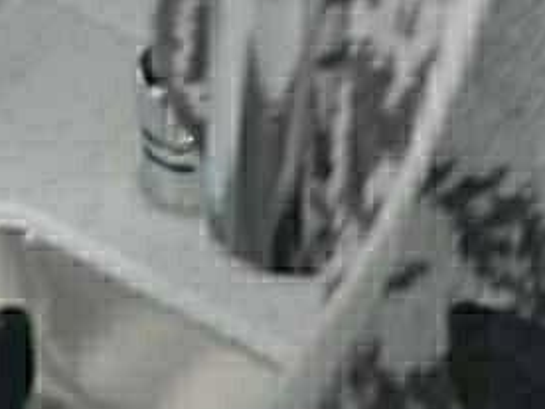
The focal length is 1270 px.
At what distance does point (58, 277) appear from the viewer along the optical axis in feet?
1.293

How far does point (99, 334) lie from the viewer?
15.67 inches

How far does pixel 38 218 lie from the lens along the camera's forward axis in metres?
0.404

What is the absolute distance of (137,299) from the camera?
1.271 ft

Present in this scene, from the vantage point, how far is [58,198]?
16.15 inches

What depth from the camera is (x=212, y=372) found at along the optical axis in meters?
0.395
